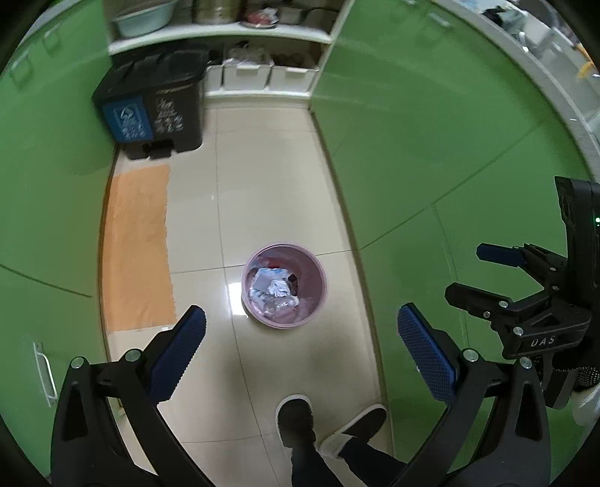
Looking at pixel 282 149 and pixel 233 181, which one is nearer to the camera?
pixel 233 181

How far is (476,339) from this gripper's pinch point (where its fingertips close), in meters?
0.467

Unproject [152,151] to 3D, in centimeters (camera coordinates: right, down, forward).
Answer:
(-60.1, -37.1, 74.7)

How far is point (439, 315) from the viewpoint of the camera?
1.509 ft

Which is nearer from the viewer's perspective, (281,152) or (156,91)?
(156,91)

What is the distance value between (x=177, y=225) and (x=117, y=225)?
25.2 cm

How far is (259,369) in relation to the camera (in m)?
0.641

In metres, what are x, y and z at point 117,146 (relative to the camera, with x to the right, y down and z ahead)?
(-0.789, -0.419, 0.705)

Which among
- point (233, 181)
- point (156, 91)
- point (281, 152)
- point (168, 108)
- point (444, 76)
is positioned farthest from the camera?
point (281, 152)

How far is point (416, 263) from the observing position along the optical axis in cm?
53.5

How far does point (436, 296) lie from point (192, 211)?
2.606 feet

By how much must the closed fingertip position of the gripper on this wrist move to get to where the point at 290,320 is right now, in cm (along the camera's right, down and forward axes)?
(-2.6, 19.2, 52.0)

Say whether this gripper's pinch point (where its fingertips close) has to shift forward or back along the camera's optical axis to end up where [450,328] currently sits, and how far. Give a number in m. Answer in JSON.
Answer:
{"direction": "forward", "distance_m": 0.294}

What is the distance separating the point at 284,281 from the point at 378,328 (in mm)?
361

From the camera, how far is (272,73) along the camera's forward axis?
823mm

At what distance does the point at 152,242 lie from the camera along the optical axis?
26.65 inches

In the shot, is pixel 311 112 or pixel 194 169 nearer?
pixel 194 169

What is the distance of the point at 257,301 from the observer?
2.183 feet

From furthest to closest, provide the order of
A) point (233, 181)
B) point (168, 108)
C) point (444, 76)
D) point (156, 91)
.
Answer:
point (233, 181), point (168, 108), point (156, 91), point (444, 76)

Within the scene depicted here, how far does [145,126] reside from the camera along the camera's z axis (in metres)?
0.608

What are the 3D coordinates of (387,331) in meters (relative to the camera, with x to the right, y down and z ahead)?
(0.285, 0.288, 0.672)

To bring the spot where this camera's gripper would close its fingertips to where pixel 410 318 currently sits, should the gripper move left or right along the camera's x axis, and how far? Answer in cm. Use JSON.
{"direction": "right", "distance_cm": 5.1}

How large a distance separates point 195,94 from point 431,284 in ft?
2.892

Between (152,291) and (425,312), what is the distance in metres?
0.810

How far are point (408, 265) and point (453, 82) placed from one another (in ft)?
1.532

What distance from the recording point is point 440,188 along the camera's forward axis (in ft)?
1.392

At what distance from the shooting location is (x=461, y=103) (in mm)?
309
